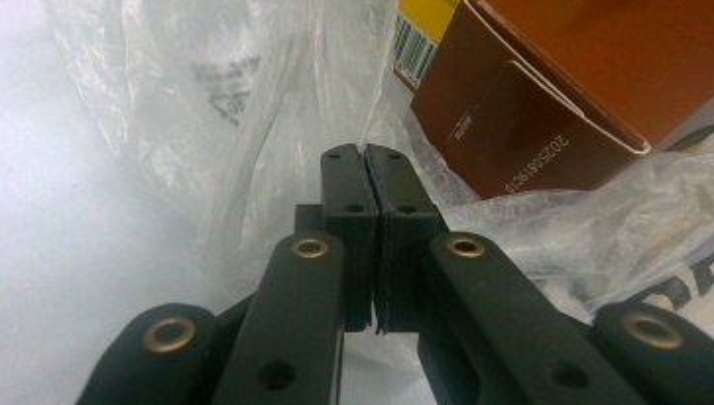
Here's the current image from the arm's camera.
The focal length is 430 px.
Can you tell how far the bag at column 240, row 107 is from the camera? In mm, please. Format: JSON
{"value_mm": 119}
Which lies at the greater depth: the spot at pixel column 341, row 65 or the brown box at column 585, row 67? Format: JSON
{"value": "spot at pixel column 341, row 65"}
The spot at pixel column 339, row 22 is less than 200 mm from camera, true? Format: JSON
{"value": true}
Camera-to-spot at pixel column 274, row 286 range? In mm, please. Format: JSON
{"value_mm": 64}
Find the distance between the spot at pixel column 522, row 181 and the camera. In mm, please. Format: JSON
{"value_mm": 97}
